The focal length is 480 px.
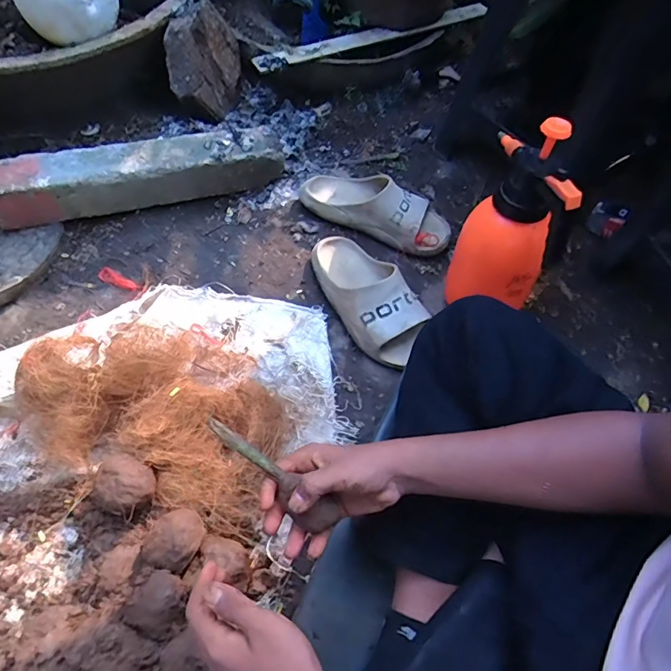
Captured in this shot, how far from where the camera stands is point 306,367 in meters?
0.699

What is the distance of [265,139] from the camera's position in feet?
2.927

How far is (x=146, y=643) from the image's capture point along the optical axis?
0.523 m

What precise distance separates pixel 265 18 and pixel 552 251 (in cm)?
85.1

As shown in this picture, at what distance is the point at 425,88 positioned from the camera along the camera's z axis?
109.4 centimetres

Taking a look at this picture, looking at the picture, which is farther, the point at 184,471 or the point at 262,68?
the point at 262,68

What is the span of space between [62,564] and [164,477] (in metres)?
0.163

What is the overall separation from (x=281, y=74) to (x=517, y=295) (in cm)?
66.8

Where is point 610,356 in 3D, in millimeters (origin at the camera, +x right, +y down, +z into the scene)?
(435, 34, 758)

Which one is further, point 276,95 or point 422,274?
point 276,95

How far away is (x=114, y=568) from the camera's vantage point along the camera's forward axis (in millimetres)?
546

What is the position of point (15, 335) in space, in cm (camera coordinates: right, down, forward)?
(-49.3, 0.1, 73.8)

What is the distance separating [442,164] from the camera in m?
0.999

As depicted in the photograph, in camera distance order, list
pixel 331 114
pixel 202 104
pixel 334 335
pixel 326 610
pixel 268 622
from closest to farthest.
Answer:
pixel 268 622 → pixel 326 610 → pixel 334 335 → pixel 202 104 → pixel 331 114

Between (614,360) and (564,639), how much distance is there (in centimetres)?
49.8

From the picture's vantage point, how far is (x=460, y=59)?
112.1cm

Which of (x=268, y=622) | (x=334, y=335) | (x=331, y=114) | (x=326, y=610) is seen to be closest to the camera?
(x=268, y=622)

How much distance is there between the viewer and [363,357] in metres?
0.731

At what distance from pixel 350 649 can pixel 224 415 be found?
30.8cm

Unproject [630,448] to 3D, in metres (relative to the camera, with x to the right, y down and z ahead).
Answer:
(0.248, 0.095, 0.403)

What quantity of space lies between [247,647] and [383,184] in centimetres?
73.2

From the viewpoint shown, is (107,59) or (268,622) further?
(107,59)

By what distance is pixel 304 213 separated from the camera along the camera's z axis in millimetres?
883
